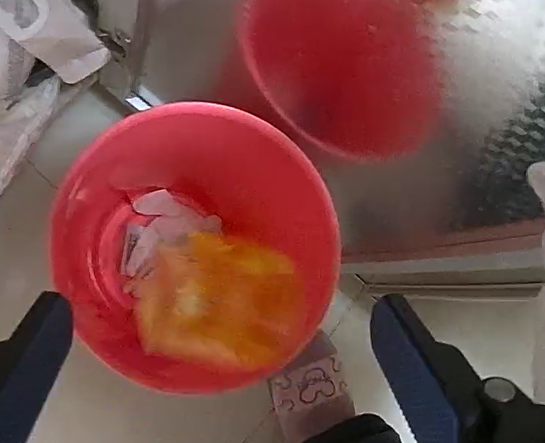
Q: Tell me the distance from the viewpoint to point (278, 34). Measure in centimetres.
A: 25.7
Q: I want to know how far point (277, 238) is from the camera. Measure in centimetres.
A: 43.0
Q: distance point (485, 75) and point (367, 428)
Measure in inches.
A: 17.3
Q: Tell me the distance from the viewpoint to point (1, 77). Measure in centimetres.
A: 31.8
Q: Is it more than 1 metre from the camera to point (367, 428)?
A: Nope.
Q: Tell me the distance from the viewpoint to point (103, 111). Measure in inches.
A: 20.3
